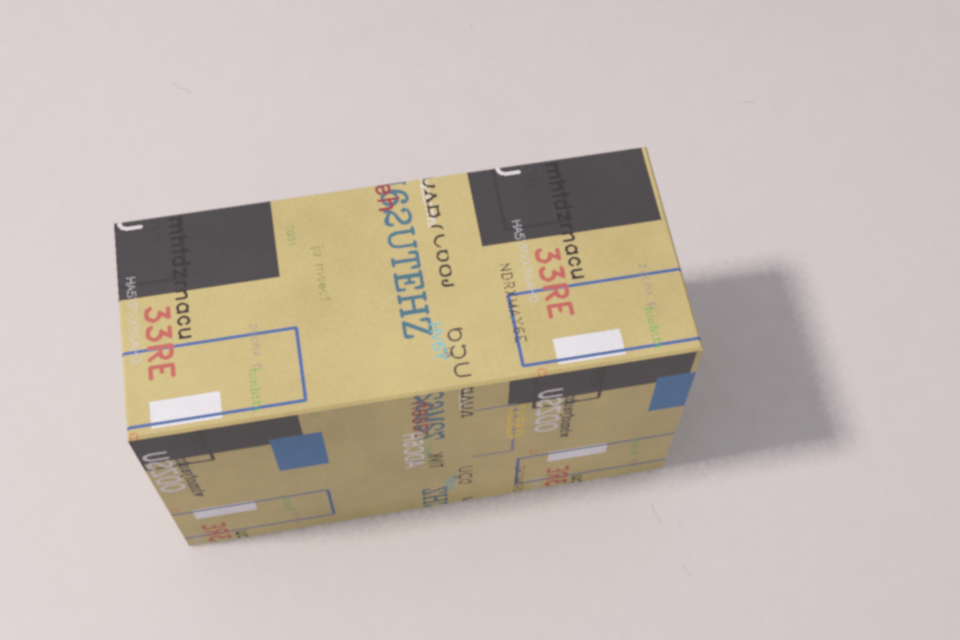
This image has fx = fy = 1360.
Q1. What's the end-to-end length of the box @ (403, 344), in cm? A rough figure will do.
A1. 16 centimeters

